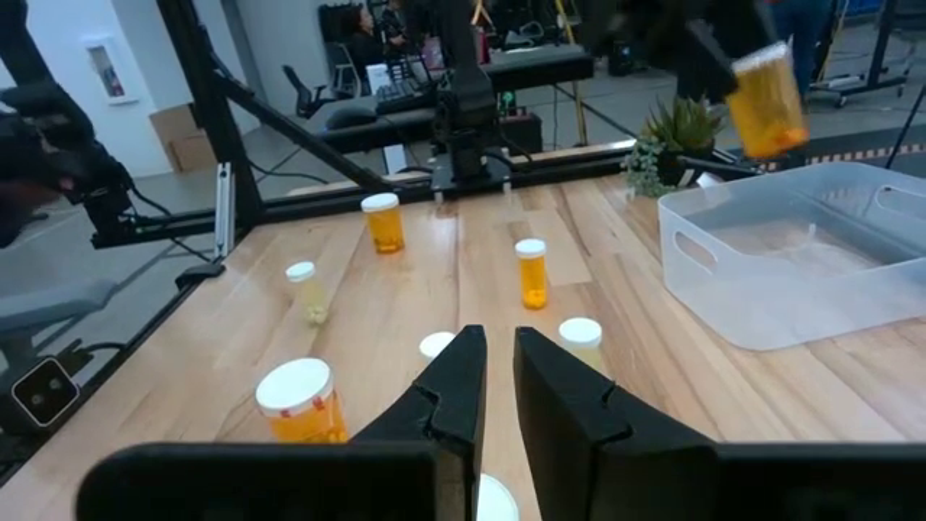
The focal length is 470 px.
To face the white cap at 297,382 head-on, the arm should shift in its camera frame down.
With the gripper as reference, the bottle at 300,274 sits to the left.
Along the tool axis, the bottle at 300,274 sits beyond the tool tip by 0.31 m.
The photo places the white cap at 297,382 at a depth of 0.28 m.
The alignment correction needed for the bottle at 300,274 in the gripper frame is 0.16 m left and 0.11 m down.
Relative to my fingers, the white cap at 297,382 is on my left.
